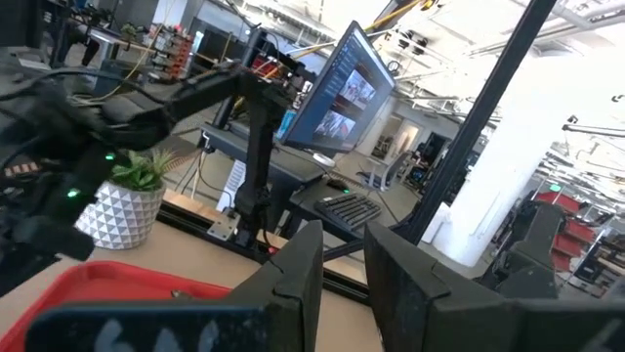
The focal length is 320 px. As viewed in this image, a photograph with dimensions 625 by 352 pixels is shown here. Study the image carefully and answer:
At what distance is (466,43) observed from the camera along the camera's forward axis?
5245mm

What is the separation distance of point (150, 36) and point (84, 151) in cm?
552.7

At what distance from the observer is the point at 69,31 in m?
4.007

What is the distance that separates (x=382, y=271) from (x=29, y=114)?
1.278 feet

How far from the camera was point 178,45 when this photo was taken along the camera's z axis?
4991mm

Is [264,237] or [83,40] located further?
[83,40]

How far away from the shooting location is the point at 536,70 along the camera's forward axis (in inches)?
165.35

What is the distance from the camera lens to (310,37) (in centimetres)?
531.2

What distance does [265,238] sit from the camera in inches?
29.89

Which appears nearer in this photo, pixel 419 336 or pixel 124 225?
pixel 419 336

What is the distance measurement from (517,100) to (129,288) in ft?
16.295

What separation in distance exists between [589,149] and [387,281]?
6194 millimetres

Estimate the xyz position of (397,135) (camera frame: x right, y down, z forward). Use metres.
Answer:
(1.338, -0.733, 5.157)

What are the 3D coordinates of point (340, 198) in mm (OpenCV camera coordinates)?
(104, 74, 1340)

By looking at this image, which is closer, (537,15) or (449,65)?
(537,15)

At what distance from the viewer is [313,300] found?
6.7 cm

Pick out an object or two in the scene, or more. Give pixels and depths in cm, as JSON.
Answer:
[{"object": "monitor", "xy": [344, 90], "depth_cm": 110.1}]

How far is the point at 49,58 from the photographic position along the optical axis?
4026mm
